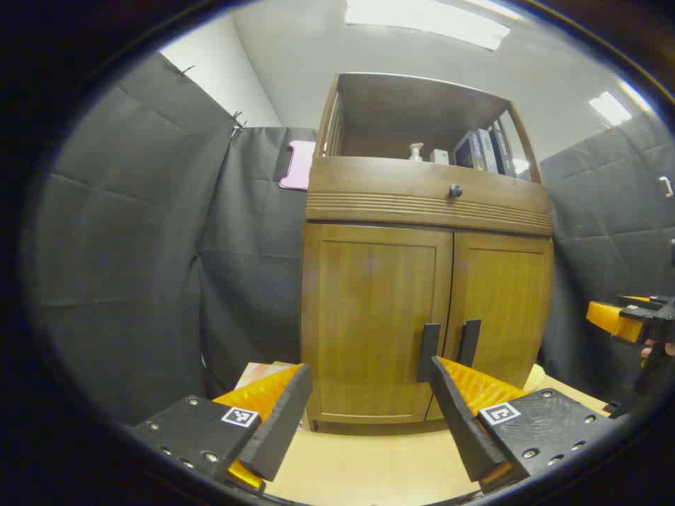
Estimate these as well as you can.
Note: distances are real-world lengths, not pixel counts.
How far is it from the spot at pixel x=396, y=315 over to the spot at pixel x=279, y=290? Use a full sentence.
Taking depth into account, the spot at pixel x=396, y=315 and the spot at pixel x=279, y=290 are 7.6 inches apart.
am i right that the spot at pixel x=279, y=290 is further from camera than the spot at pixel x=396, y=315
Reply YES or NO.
YES
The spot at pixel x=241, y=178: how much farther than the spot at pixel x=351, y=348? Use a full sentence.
The front-to-back separation from the spot at pixel x=351, y=348 back to the spot at pixel x=241, y=178 is 6.6 inches.
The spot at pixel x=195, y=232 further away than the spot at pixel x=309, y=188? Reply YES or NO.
YES
